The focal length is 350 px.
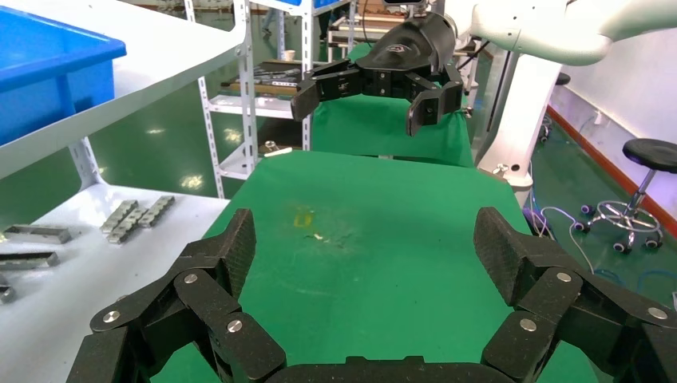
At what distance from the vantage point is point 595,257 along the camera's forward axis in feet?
6.130

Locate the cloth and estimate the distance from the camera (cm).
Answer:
[370, 248], 58.6 cm

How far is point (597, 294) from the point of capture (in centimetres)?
10.1

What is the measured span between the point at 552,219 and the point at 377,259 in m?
2.004

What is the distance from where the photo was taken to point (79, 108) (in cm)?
33.1

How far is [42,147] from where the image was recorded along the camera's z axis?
29.8cm

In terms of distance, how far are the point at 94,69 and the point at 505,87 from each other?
1.647 metres

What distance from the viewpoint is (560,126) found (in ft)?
10.965

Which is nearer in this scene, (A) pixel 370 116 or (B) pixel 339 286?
(B) pixel 339 286

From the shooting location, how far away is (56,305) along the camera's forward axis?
0.576m

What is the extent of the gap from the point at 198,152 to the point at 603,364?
2655 millimetres

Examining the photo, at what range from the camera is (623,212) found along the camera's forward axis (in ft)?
7.220

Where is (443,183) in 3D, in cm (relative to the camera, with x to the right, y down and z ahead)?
(22.9, -2.6, 76.3)

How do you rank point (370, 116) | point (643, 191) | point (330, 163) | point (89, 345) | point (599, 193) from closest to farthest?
1. point (89, 345)
2. point (330, 163)
3. point (370, 116)
4. point (643, 191)
5. point (599, 193)

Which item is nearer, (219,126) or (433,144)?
(433,144)

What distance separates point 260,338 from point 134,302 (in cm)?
4.2

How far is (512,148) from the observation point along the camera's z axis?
172.4 cm

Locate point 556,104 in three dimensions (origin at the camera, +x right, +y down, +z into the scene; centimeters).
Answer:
(218.0, -91.2, 345.4)
